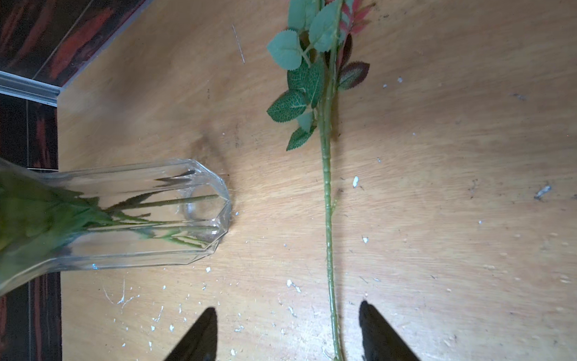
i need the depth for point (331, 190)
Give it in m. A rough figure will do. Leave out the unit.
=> 0.21
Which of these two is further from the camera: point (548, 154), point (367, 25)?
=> point (367, 25)
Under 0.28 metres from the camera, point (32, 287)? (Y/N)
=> N.
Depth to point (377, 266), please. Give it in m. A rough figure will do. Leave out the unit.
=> 0.18
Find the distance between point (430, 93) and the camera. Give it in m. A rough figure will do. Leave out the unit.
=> 0.17
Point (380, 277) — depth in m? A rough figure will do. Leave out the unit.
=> 0.18
